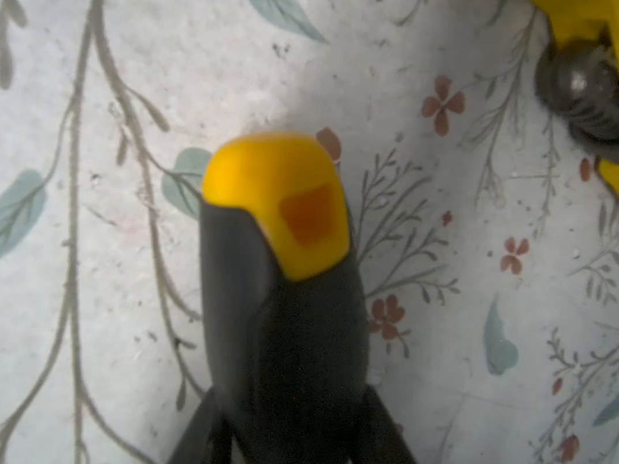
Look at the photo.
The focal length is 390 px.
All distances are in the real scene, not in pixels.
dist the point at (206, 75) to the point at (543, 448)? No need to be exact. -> Around 7 inches.
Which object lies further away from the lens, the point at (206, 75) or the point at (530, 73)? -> The point at (530, 73).
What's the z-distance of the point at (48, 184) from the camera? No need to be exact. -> Around 3 inches.
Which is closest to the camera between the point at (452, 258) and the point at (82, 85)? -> The point at (82, 85).
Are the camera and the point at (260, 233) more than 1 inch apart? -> Yes.
